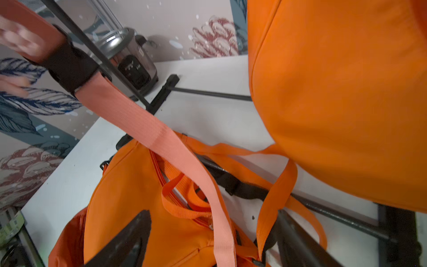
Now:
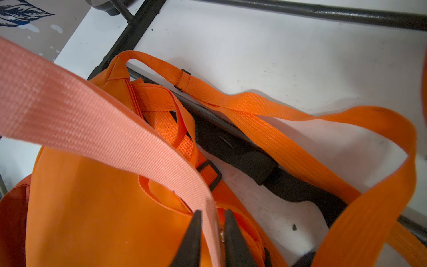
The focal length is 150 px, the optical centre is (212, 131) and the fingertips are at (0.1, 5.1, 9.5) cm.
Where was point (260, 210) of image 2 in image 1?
[234, 211]
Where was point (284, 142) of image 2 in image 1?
[240, 167]
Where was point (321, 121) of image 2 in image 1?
[259, 155]
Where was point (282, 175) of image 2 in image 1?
[240, 185]
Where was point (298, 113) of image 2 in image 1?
[247, 151]
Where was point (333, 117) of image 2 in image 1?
[264, 151]
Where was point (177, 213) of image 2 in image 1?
[183, 218]
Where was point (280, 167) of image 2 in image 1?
[239, 181]
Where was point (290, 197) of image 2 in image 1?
[246, 196]
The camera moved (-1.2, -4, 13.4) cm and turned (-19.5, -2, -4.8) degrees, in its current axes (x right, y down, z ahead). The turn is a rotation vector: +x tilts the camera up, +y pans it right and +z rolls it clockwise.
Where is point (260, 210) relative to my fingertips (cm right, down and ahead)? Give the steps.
In image 1: (234, 211)
Lens distortion: small
Without the rotation = (234, 211) rotated by (19.5, 2, 4.8) degrees = (233, 155)
Shift in y = 155 - 210 = -55 px
Pixels from centre = 155 - 131 = 24 px
Depth = (focal length × move down - pixels from centre × move ahead) / shift = (150 × (-4) - 24 × 13.4) / (-55) = (-600 - 321.6) / (-55) = -921.6 / (-55) = 16.8 cm
Right of the camera ≈ 5.5 cm
Down from the camera ≈ 8.2 cm
From the fingertips = (right, down, depth) - fingertips = (5.5, 8.2, 16.8) - (0.1, 5.1, 9.5) = (5.4, 3.1, 7.3) cm
Between the fingers? no
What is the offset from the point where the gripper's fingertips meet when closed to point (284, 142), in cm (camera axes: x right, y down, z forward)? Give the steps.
In image 1: (240, 167)
Lens distortion: small
Without the rotation = (240, 167) rotated by (19.5, 2, 4.8) degrees = (244, 118)
Shift in x = 244 - 284 = -40 px
Pixels from centre = 244 - 212 = 32 px
Depth = (focal length × move right - pixels from centre × move ahead) / shift = (150 × (-1.2) - 32 × 13.4) / (-40) = (-180 - 428.8) / (-40) = -608.8 / (-40) = 15.2 cm
Right of the camera = (x - centre x) × depth / focal length = (284 - 212) × 15.2 / 150 = 7.3 cm
Down from the camera = (y - centre y) × depth / focal length = (142 - 131) × 15.2 / 150 = 1.1 cm
From the fingertips = (right, down, depth) - fingertips = (7.3, 1.1, 15.2) - (0.1, 5.1, 9.5) = (7.2, -4.0, 5.7) cm
Between the fingers? no
